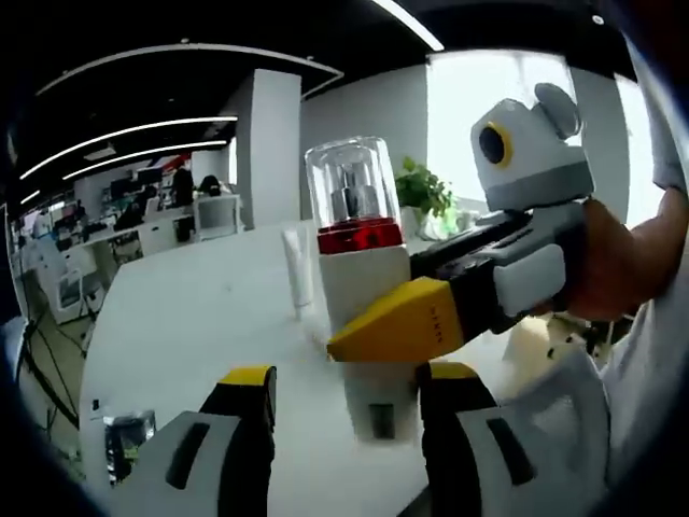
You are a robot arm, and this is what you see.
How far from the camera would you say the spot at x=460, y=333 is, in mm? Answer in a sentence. In camera coordinates, the spot at x=460, y=333 has a depth of 68 mm.
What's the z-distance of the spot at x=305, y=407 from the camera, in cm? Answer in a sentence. Looking through the camera, the spot at x=305, y=407 is about 25 cm away.
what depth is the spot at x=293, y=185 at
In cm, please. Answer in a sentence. The spot at x=293, y=185 lies at roughly 295 cm from the camera.
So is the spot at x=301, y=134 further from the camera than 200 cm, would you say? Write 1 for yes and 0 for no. 1
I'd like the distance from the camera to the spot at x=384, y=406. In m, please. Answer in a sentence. The depth of the spot at x=384, y=406 is 0.09 m.
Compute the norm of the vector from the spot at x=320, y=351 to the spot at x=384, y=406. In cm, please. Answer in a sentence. The actual distance between the spot at x=320, y=351 and the spot at x=384, y=406 is close to 28 cm.
